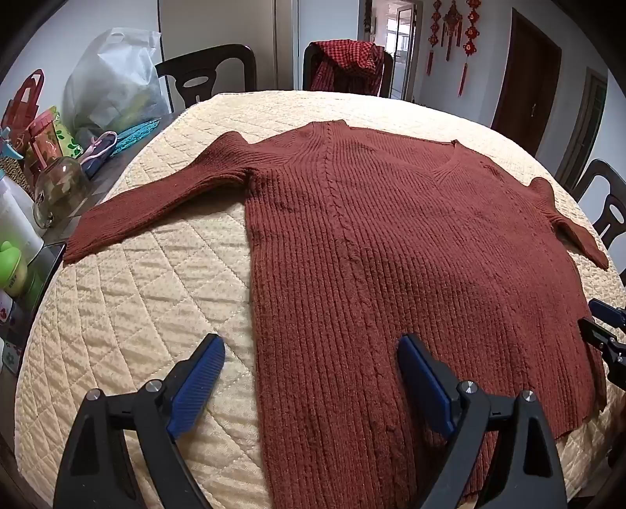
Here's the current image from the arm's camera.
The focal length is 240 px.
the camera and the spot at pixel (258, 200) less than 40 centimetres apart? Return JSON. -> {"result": true}
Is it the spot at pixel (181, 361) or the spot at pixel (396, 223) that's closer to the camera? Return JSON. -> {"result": "spot at pixel (181, 361)"}
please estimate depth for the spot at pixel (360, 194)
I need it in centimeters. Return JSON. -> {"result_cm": 17.7}
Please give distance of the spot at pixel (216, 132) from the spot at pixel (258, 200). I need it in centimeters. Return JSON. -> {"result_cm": 22.1}
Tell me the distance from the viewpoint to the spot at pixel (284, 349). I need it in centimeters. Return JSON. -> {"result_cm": 10.4}
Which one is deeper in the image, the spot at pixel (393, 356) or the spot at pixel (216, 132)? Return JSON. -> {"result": "spot at pixel (216, 132)"}
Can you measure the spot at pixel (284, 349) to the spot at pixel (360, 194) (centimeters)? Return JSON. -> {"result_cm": 13.0}
